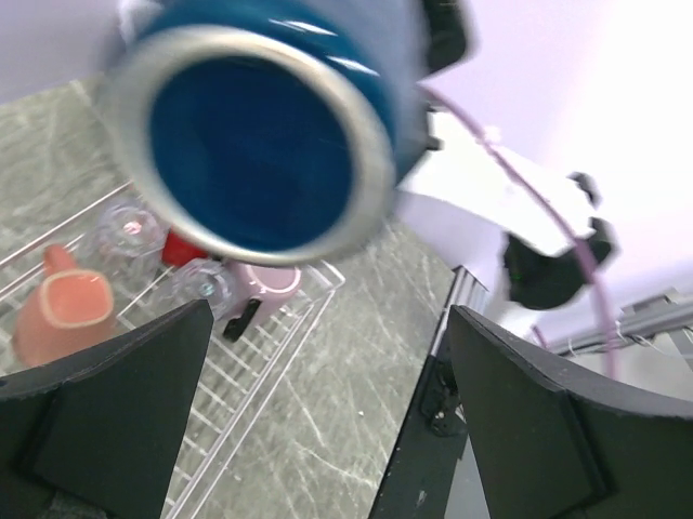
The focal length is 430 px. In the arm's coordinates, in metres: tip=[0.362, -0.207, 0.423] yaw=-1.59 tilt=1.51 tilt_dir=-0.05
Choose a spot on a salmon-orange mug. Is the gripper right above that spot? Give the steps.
Salmon-orange mug: at (66, 316)
Where the gripper would land: (119, 469)
Gap right in the picture ≈ -0.091 m
Gap up in the picture ≈ 0.082 m
Picture right, in the arm's axes = (cos(yaw), sin(yaw)) = (cos(-1.59), sin(-1.59)) = (-0.019, -1.000)
Picture up, in the arm's axes = (-sin(yaw), cos(yaw)) = (1.000, -0.019)
Move = gap right * picture right + gap up * picture up = -0.091 * (-0.019, -1.000) + 0.082 * (1.000, -0.019) = (0.084, 0.089) m
Goal = tip + move = (0.362, -0.207) + (0.084, 0.089) = (0.446, -0.118) m
Distance to move = sqrt(0.084^2 + 0.089^2) = 0.122 m
Lined up (within 0.02 m)? 0.122 >= 0.02, so no
